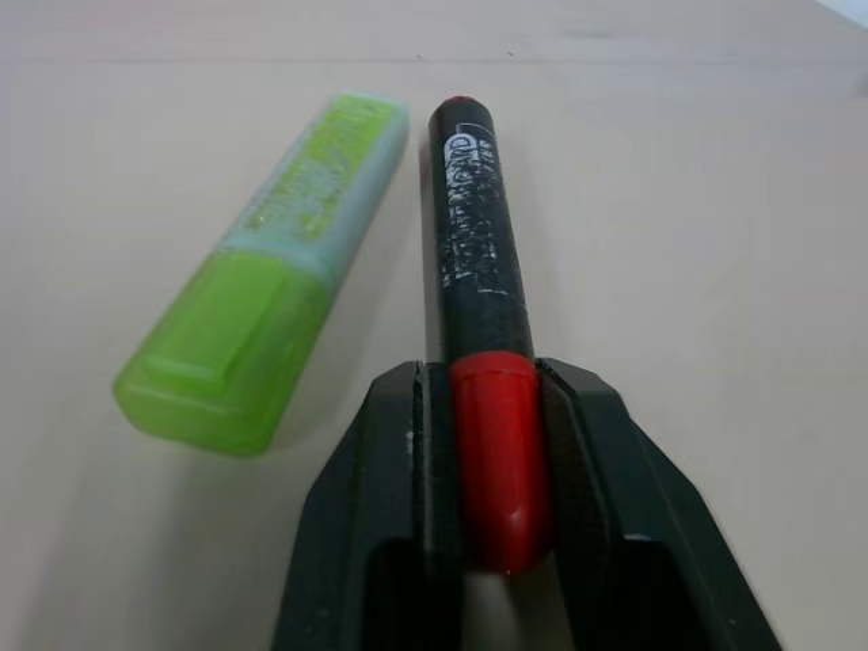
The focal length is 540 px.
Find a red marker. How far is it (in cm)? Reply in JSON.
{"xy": [478, 259], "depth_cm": 10.7}
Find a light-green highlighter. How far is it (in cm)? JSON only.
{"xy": [273, 319], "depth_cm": 9.6}
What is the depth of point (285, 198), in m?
0.120
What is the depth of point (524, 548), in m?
0.070
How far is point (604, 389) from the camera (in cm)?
7.6
